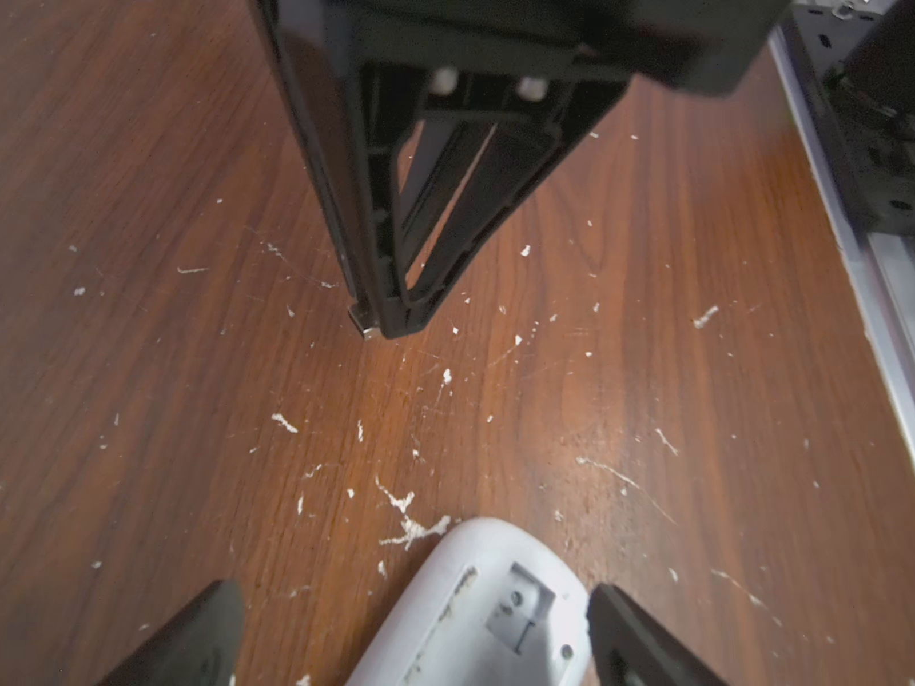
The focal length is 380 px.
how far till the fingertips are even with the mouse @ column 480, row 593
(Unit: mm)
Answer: 11 mm.
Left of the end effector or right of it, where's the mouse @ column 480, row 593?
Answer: Right.
